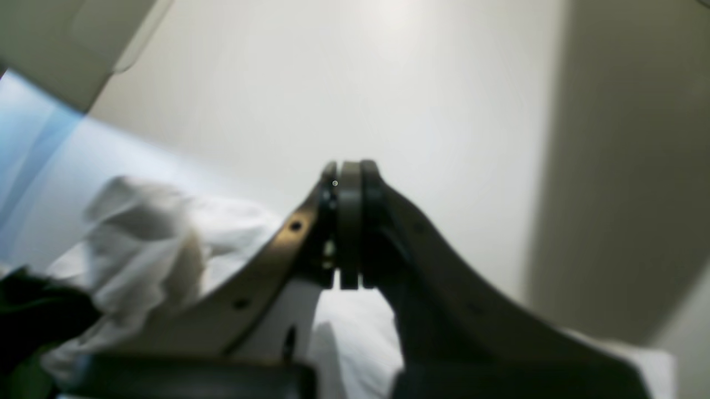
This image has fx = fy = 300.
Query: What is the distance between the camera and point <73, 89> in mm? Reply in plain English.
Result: 548 mm from the camera.
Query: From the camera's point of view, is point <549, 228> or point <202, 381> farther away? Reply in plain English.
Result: That would be point <549, 228>.
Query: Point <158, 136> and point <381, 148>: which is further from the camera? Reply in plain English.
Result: Probably point <158, 136>.
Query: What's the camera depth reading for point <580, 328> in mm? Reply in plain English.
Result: Close to 197 mm.
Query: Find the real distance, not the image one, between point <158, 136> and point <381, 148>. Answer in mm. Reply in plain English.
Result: Around 353 mm.
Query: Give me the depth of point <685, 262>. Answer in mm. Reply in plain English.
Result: Maybe 189 mm.
